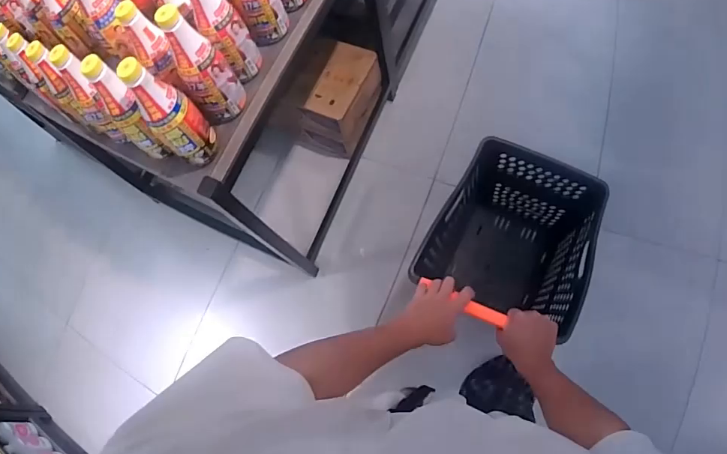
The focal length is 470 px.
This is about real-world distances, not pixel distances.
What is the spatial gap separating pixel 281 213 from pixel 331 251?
0.315 metres

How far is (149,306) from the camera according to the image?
171.3cm

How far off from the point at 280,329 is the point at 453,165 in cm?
89.1

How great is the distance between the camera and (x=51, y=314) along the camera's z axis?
67.93 inches

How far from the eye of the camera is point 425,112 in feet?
5.830

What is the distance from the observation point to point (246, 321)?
1710mm

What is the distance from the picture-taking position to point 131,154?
92.0cm

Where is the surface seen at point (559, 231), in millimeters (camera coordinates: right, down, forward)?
(641, 38, 1447)

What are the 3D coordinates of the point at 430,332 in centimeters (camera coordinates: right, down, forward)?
(9.6, 16.0, 67.4)

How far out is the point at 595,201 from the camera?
1.140 m

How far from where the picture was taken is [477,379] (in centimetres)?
123.4

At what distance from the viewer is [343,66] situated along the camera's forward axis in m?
1.492

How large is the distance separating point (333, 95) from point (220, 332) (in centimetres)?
100.6

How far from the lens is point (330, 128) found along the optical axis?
4.994 ft

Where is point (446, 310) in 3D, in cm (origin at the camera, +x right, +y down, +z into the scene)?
(12.5, 13.1, 69.7)

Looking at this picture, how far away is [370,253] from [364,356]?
1.090m

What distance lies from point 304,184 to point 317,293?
421 millimetres
